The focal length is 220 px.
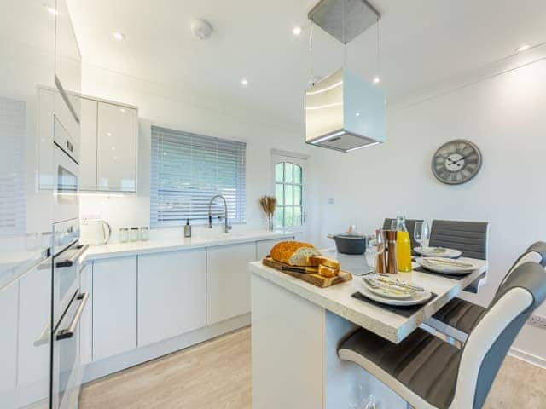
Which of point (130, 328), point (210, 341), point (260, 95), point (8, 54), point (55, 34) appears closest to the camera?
point (8, 54)

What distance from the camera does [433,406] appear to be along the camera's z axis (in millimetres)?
697

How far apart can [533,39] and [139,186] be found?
3.79m

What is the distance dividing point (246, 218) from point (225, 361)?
167 cm

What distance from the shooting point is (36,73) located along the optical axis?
0.72 metres

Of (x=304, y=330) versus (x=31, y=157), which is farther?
(x=304, y=330)

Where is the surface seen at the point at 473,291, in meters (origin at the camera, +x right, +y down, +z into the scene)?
(1.46, 0.64, 1.57)

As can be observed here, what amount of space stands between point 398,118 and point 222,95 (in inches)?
92.1

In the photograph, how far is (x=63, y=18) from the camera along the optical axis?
1.05 metres

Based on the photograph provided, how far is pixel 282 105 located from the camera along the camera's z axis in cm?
296

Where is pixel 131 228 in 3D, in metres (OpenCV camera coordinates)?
(-1.42, 0.25, 2.18)

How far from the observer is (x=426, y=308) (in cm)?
78

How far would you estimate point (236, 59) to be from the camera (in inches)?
79.3

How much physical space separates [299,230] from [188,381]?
8.55 feet

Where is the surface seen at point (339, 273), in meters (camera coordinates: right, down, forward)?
(0.33, 0.34, 1.07)

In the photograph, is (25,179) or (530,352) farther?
(530,352)

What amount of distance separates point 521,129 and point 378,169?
1.38 m

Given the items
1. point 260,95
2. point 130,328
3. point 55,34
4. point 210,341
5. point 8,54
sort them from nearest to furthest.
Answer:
point 8,54
point 55,34
point 130,328
point 210,341
point 260,95

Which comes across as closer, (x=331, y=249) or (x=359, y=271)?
(x=359, y=271)

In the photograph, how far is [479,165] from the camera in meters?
2.23

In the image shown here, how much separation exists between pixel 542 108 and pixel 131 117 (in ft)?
12.1

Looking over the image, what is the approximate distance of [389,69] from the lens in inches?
87.3

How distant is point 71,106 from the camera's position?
1.17 meters
